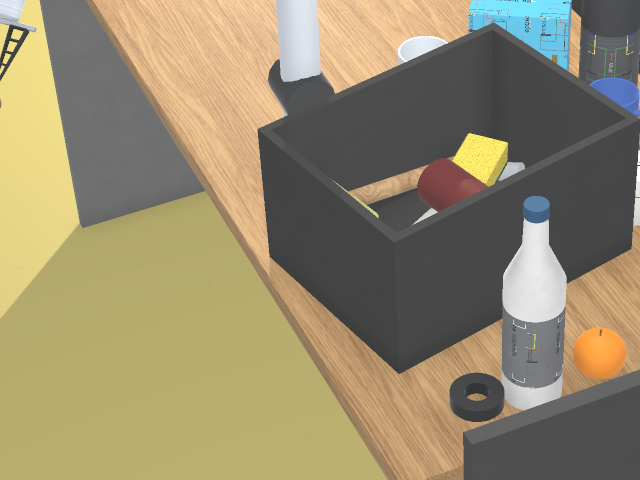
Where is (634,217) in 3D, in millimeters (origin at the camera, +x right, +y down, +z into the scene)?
(438, -31, 2511)

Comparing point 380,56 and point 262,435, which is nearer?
point 380,56

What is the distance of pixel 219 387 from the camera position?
343.2cm

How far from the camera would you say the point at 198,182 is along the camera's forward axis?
3883mm

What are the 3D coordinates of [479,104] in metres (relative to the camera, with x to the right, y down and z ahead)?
(0.229, -0.194, 2.590)

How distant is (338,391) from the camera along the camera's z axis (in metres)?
2.310

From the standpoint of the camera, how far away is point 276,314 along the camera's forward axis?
3584mm

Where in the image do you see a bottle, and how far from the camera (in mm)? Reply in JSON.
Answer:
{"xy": [533, 315], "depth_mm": 2152}

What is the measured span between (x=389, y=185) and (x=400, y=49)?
1.087 feet

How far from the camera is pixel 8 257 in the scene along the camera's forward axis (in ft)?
12.360

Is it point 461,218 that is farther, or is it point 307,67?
point 307,67

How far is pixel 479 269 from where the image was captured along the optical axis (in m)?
2.305

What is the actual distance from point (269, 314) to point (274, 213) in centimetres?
116.1

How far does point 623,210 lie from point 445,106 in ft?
0.988

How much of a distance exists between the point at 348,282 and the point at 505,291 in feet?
0.828

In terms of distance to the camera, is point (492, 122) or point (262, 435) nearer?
point (492, 122)

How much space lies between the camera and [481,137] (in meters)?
2.520

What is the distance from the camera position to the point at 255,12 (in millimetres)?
3002
